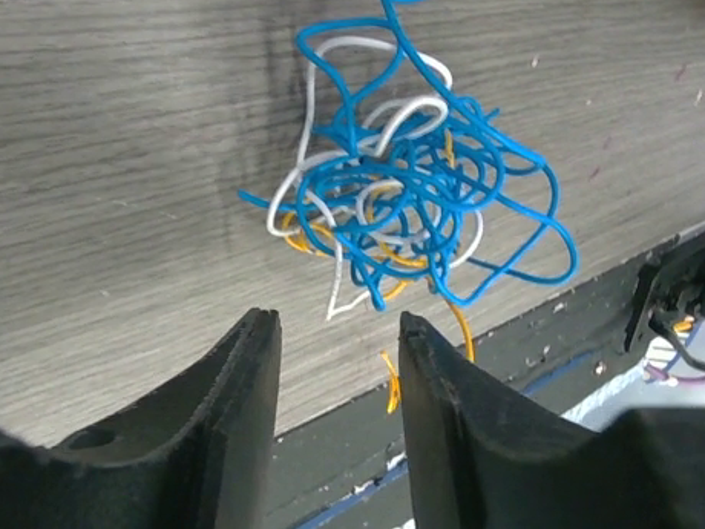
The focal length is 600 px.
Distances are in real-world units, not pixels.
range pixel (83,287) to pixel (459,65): 13.5 centimeters
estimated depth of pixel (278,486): 24.1 centimeters
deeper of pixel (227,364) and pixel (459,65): pixel (459,65)
